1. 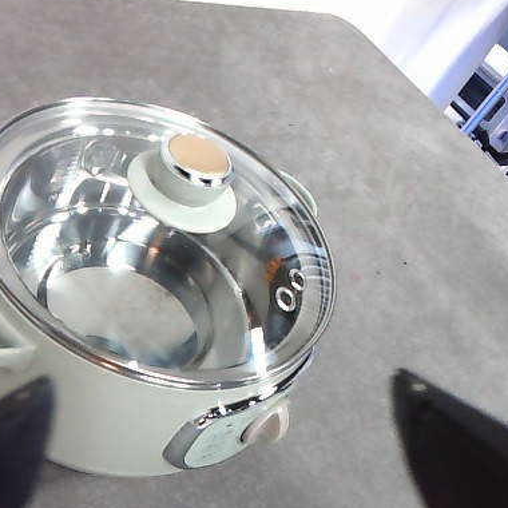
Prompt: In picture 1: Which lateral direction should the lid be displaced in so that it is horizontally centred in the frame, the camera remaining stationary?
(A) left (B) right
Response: B

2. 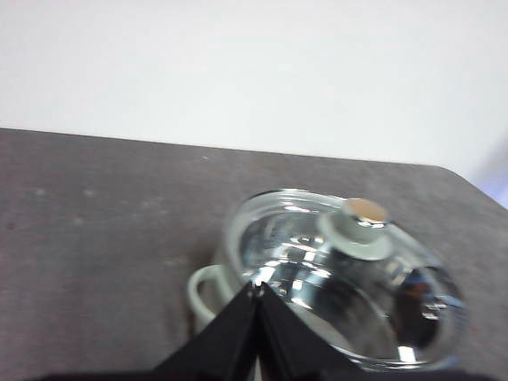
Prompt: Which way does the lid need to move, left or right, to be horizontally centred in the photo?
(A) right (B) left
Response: B

